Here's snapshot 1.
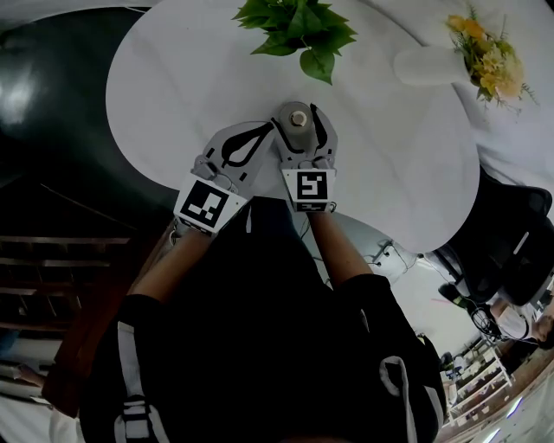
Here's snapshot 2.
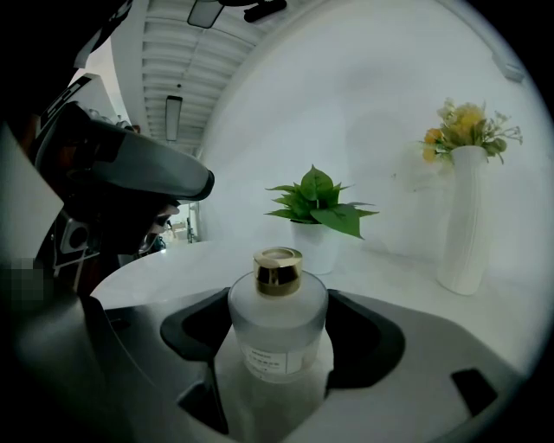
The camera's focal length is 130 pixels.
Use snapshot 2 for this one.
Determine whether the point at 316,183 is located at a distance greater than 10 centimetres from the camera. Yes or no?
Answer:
Yes.
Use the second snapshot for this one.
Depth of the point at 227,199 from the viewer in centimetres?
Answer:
121.9
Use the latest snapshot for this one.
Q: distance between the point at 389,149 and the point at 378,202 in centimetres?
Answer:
15.9
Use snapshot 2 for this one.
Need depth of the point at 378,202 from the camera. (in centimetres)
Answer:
31.8
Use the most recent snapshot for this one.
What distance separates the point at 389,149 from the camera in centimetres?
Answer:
27.3
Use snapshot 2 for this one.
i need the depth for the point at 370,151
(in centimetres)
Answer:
31.5
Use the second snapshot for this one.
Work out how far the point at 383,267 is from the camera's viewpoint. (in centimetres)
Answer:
25.1
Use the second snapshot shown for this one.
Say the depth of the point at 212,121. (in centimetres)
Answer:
174.9
